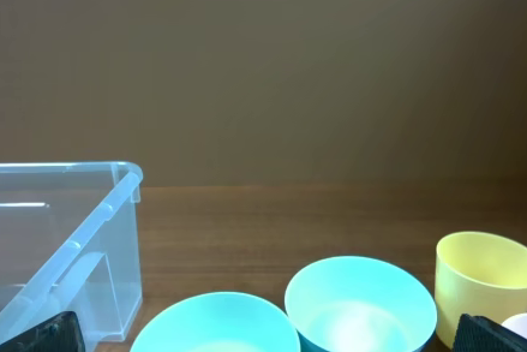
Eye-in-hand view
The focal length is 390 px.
Suppose someone pokes the yellow cup so it slides left in the picture; does it go toward the centre or away from the centre of the frame?
toward the centre
Starting at the middle of the photo, does the path to the yellow cup head towards or away from the right border?
towards
